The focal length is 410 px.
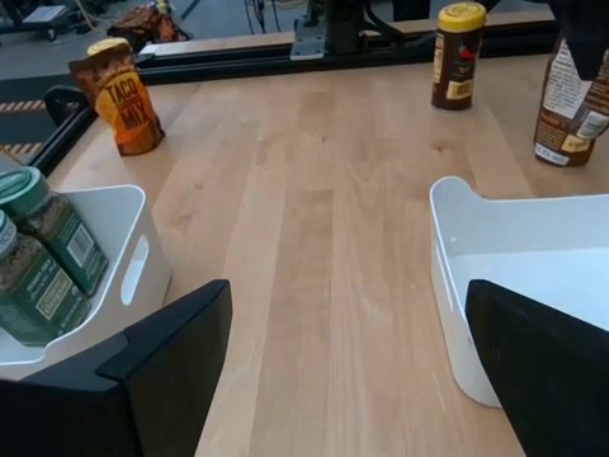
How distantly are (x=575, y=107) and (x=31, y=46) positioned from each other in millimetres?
4586

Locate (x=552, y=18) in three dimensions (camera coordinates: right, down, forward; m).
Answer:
(0.377, -0.319, 0.617)

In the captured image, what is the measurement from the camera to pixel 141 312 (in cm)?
29.6

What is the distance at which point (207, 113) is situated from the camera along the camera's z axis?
565mm

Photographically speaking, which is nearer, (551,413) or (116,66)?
(551,413)

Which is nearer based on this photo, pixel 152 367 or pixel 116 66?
pixel 152 367

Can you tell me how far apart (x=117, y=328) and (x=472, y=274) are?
258 millimetres

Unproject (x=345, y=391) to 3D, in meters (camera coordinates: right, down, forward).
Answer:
(0.027, 0.107, 0.267)

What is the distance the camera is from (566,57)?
344 millimetres

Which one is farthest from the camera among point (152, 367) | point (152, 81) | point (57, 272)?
point (152, 81)

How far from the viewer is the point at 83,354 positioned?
0.215ft

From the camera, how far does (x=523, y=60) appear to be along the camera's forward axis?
565mm

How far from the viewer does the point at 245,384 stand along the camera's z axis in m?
0.28

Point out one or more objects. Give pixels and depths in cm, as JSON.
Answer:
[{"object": "brown packet", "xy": [581, 103], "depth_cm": 34.9}, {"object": "taco packet", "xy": [119, 113], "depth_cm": 47.6}]

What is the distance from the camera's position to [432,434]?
24.2cm

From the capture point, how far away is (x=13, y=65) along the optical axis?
3.42 m

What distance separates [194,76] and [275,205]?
13.70 inches

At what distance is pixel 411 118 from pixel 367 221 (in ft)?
0.61
